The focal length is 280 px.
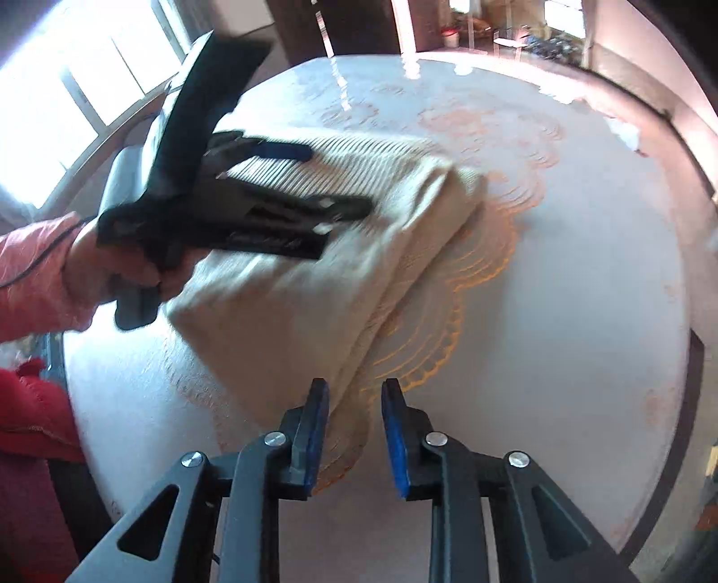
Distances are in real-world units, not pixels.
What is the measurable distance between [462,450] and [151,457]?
231 millimetres

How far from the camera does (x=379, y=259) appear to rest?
6.14 inches

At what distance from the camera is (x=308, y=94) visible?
0.394 meters

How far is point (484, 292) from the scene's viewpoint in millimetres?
165

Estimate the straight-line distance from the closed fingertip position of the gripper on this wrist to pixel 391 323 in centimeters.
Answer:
5.5

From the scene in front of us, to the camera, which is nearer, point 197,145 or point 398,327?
point 197,145

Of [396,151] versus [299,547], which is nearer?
[299,547]

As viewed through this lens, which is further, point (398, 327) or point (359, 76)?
point (359, 76)

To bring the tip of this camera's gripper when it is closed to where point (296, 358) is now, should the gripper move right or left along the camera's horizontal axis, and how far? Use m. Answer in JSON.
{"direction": "left", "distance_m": 0.033}

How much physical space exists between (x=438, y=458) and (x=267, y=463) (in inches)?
1.91

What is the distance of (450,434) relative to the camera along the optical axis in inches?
5.25

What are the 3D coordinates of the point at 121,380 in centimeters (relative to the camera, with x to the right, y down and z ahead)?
(-23.2, 6.7, 19.8)

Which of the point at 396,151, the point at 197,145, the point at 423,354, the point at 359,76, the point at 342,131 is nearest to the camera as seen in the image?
the point at 197,145

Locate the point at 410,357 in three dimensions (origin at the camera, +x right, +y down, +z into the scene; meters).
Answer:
(0.033, 0.025, 0.157)

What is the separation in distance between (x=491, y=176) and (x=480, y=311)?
0.473 feet

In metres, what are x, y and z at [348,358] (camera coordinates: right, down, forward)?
(-0.003, 0.024, 0.149)

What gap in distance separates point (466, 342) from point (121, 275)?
0.192 m

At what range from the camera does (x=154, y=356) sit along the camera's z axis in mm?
198

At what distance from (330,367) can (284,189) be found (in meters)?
0.143

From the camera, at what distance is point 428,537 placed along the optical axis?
0.357ft

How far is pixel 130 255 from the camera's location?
94 millimetres

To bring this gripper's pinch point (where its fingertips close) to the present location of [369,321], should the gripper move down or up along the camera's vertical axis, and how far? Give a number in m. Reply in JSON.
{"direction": "up", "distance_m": 0.032}

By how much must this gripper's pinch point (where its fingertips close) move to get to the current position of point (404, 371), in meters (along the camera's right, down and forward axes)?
(0.028, -0.004, 0.025)

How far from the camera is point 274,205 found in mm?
128

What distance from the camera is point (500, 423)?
129 mm

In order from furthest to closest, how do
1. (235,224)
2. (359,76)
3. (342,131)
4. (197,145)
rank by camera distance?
(359,76)
(342,131)
(235,224)
(197,145)

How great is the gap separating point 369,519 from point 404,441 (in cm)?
8.4
